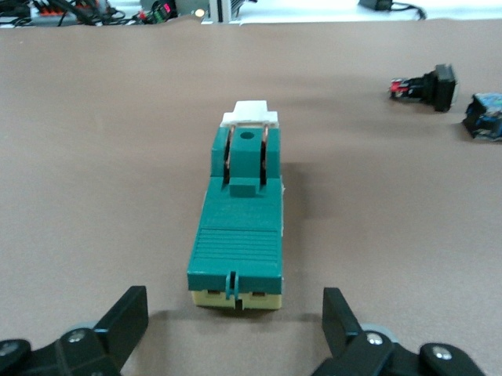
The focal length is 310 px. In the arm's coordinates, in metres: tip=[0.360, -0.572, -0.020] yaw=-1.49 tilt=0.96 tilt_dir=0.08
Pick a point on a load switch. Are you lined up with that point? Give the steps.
Load switch: at (239, 228)
Spot straight below the gripper: (234, 306)
Error right in the picture ≈ 0.005 m
Error up in the picture ≈ 0.021 m
Picture right, in the arm's axes = (cos(yaw), sin(yaw)) = (cos(-1.49), sin(-1.49)) = (0.081, -0.997)
Picture up, in the arm's axes = (-sin(yaw), cos(yaw)) = (0.997, 0.081)
Move = error right × picture right + error up × picture up = 0.005 × (0.081, -0.997) + 0.021 × (0.997, 0.081) = (0.021, -0.003) m
Target = tip + move = (0.360, -0.572) + (0.021, -0.003) = (0.381, -0.575) m
Distance to move = √(0.021² + (-0.003)²) = 0.021 m
Lined up (within 0.02 m)? 0.021 ≥ 0.02, so no
